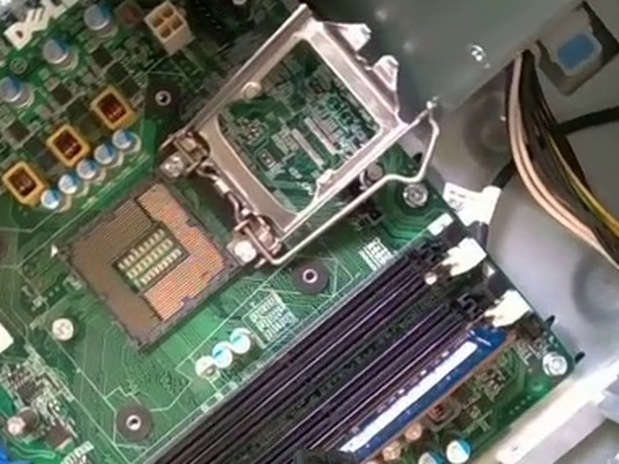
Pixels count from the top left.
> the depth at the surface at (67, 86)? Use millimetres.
209 mm
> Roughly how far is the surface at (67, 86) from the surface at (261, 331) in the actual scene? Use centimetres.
10.2 cm
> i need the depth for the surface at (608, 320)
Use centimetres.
22.5 cm
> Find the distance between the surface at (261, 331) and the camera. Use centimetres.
20.8 cm
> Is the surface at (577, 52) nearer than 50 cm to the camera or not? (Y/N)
Y
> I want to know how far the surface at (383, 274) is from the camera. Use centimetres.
20.5 cm
